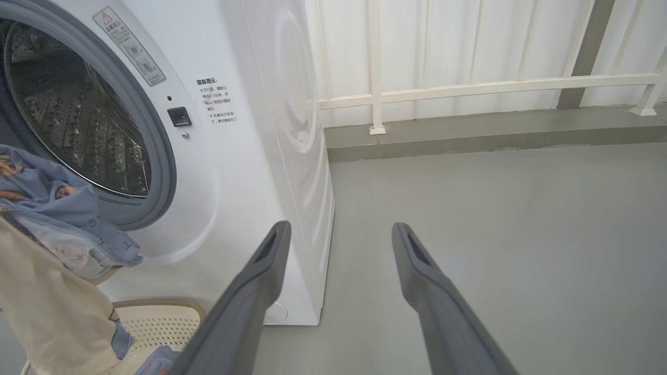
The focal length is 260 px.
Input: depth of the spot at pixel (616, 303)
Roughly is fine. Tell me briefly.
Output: Maybe 46 centimeters.
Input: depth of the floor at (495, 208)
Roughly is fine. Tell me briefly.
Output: Maybe 73 centimeters.
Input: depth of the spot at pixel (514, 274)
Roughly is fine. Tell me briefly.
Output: Maybe 55 centimeters.
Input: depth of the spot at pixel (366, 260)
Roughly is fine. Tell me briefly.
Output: Maybe 64 centimeters.
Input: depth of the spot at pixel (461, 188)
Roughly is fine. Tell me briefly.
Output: Maybe 83 centimeters.
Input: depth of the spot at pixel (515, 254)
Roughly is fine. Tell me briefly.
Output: Maybe 59 centimeters.
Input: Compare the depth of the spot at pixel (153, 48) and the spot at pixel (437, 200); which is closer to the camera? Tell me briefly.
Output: The spot at pixel (153, 48).
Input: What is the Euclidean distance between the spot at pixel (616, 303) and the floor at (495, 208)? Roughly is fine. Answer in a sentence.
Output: I'd say 32 centimeters.
